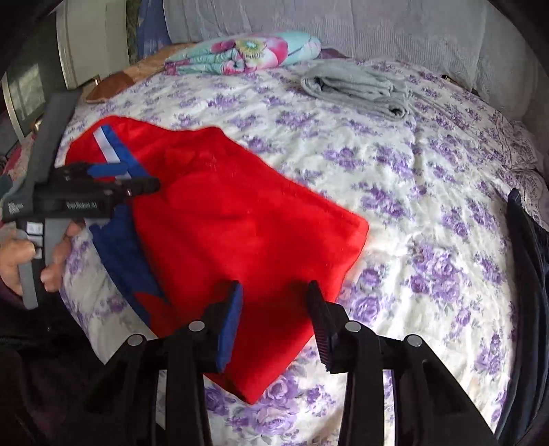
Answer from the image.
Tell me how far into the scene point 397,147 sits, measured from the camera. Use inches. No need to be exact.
10

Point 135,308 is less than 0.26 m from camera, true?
Yes.

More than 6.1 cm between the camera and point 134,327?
Yes.

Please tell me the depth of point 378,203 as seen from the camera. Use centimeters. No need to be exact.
18

